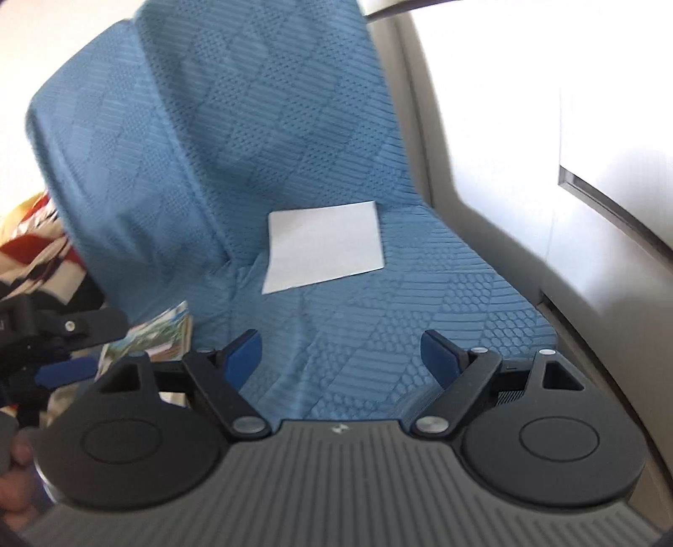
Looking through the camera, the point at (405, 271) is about 41.4 centimeters away.
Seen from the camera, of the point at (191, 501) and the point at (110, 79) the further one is the point at (110, 79).
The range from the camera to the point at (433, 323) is 33.6 centimeters.
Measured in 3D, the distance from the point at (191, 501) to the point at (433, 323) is 33.0 centimeters.
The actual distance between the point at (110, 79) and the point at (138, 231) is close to 30.0 centimeters.
